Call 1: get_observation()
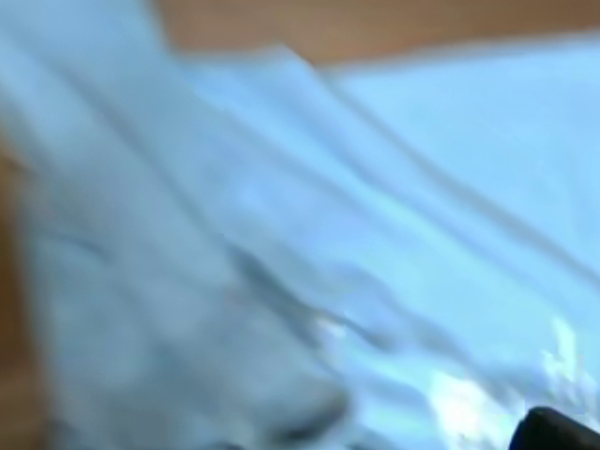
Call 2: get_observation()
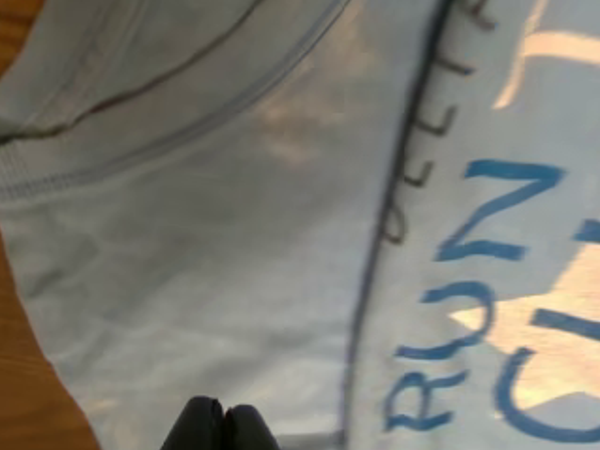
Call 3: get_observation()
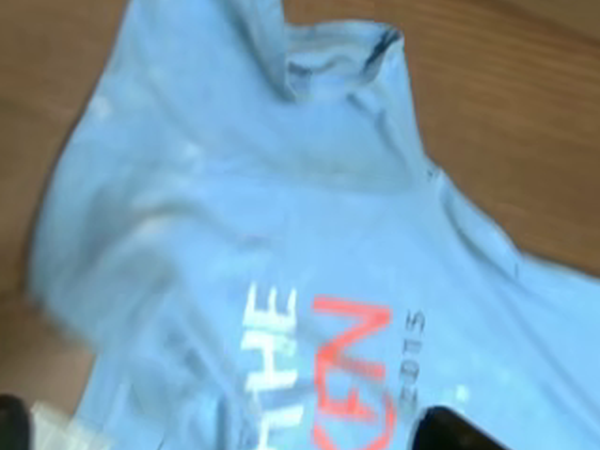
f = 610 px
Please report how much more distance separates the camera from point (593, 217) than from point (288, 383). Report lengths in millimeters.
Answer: 92
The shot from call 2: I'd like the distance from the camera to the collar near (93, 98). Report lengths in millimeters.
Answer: 158
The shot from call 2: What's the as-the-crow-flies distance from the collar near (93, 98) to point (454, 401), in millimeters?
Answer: 162
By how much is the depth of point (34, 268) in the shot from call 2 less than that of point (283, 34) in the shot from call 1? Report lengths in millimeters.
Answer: 46
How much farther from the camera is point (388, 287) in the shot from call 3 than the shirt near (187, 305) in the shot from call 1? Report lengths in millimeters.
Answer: 170
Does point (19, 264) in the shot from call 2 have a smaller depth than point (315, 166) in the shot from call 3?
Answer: yes
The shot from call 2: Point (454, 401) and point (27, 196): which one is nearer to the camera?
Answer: point (27, 196)
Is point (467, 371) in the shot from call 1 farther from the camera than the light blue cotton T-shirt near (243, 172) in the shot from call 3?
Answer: no
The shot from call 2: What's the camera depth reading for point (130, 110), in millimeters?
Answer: 161
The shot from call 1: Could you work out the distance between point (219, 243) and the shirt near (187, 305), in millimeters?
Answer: 27
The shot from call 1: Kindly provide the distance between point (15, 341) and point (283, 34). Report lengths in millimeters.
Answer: 154
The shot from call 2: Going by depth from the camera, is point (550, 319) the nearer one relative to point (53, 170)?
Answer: no
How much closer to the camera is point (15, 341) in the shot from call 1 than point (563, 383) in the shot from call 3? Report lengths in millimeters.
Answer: 238
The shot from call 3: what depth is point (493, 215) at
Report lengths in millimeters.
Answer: 434
